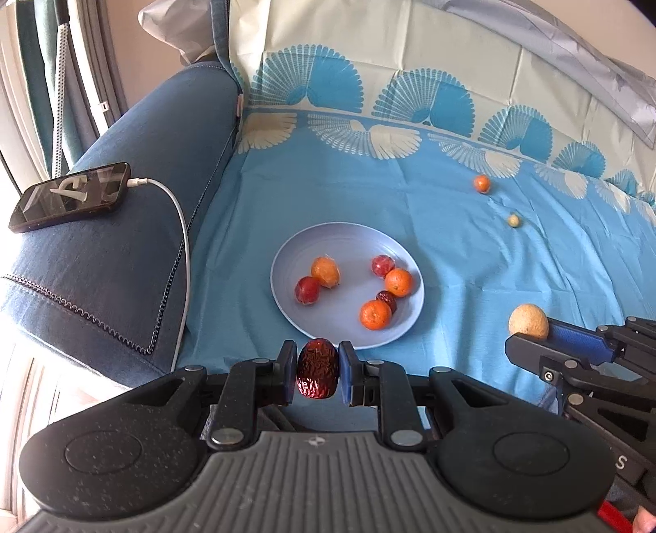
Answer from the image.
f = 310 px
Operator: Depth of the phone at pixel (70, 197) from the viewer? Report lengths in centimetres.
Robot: 23.9 cm.
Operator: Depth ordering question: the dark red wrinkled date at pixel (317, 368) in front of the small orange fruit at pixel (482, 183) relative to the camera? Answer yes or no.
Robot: Yes.
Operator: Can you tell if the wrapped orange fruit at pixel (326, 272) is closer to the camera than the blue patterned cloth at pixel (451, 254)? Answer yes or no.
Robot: Yes.
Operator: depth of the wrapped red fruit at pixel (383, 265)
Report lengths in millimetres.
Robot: 401 mm.
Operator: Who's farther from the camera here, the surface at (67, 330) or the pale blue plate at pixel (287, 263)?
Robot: The pale blue plate at pixel (287, 263).
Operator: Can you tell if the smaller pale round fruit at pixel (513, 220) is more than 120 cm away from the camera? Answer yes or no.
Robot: No.
